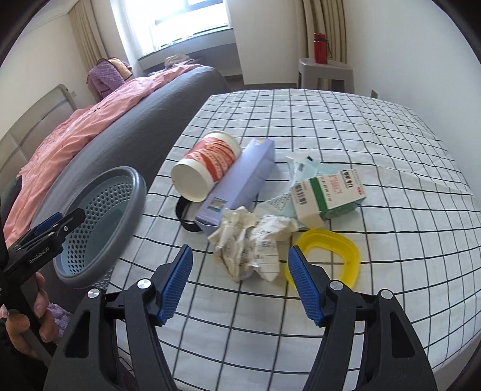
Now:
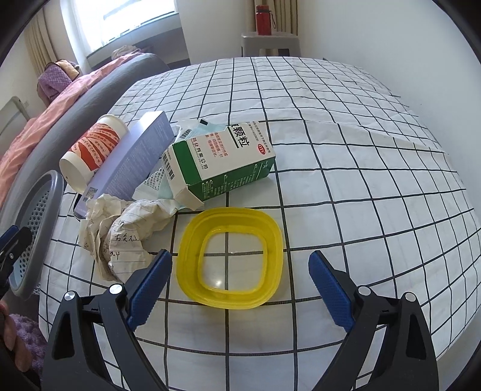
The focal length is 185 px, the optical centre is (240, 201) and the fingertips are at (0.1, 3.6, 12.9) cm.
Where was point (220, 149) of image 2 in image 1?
[337, 187]
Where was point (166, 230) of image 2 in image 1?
[285, 241]
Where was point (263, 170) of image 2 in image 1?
[355, 205]
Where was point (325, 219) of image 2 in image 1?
[391, 243]
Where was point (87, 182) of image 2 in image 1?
[209, 191]
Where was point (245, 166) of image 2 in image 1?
[351, 202]
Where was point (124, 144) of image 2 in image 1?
[244, 164]
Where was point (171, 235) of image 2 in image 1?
[289, 245]
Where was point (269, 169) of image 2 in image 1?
[357, 204]
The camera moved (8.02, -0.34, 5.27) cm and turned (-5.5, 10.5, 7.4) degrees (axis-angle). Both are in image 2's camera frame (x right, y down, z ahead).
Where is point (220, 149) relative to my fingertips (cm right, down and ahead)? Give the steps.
In image 1: (337, 187)
Lens distortion: too large to triangulate
Estimated depth ≈ 13.5 cm
Right of the camera ≈ -1.5 cm
Down from the camera ≈ -4.0 cm
Offset = (right, down, depth) − fingertips = (-1.5, -4.0, 13.5) − (0.1, 3.6, 12.9) = (-1.6, -7.6, 0.6) cm
If I closed now, would that point be between the fingertips? no
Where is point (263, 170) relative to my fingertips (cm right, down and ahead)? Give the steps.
In image 1: (355, 205)
Lens distortion: too large to triangulate
Estimated depth ≈ 15.9 cm
Right of the camera = (x − centre x) × depth / focal length = (263 − 240) × 15.9 / 185 = 2.0 cm
Down from the camera = (y − centre y) × depth / focal length = (170 − 201) × 15.9 / 185 = -2.7 cm
Offset = (right, down, depth) − fingertips = (2.0, -2.7, 15.9) − (0.1, 3.6, 12.9) = (1.9, -6.3, 3.0) cm
If I closed now, would that point be between the fingertips? no
